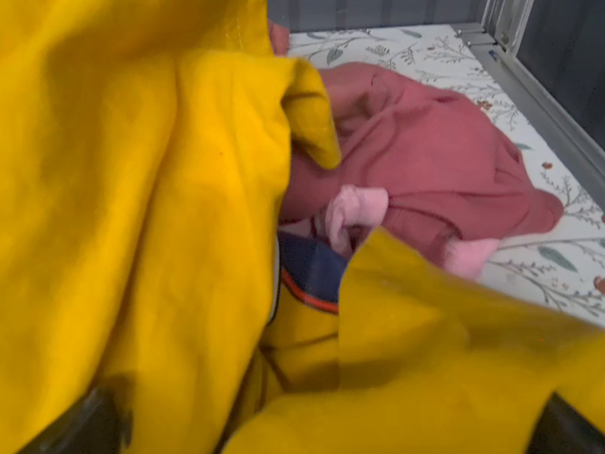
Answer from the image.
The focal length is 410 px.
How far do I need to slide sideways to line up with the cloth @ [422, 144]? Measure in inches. right: 2.2
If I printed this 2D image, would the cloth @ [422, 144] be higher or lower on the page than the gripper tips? higher
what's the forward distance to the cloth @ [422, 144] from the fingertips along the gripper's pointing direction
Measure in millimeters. 141
